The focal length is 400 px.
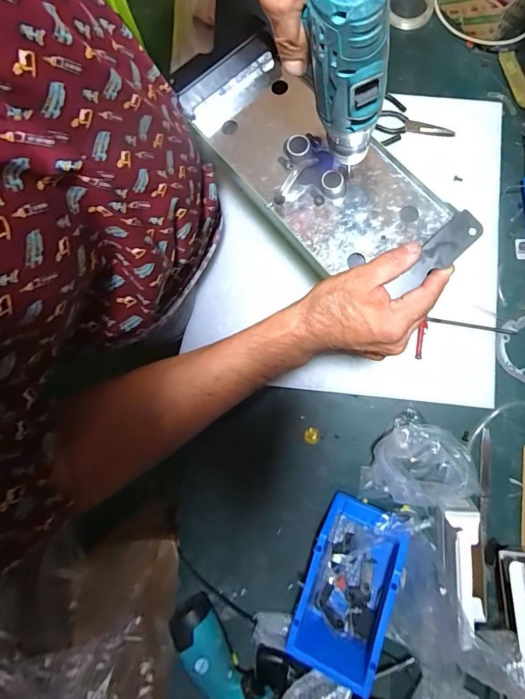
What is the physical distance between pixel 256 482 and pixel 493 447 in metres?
0.374

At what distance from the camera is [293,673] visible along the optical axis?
2.182 ft

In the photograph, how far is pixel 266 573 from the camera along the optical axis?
68.5 centimetres

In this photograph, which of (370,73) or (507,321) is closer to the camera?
(370,73)

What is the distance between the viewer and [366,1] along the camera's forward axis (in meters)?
0.166

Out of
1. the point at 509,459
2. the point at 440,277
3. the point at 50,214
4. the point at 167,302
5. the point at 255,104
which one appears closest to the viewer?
the point at 50,214

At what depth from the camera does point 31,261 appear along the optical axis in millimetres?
238

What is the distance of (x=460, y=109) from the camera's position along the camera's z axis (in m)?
0.581

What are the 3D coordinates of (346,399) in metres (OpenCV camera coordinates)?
(0.145, 0.067, 0.659)

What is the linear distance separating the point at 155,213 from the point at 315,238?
15.8 centimetres

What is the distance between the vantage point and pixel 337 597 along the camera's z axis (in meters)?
0.664

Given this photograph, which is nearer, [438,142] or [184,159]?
[184,159]

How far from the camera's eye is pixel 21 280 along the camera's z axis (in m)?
0.238

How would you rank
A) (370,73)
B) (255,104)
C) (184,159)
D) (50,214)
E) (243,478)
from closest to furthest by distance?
1. (370,73)
2. (50,214)
3. (184,159)
4. (255,104)
5. (243,478)

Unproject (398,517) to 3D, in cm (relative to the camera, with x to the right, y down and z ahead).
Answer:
(19.5, 21.1, 58.3)

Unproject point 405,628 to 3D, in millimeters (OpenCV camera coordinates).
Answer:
(215, 366, 636)

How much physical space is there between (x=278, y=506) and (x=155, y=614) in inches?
31.86

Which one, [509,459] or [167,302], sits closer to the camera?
[167,302]

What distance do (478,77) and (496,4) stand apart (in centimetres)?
11.9

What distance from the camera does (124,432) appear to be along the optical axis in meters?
0.362

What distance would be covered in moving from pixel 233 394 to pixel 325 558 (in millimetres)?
409

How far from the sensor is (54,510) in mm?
350

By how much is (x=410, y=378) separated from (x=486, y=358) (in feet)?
0.425
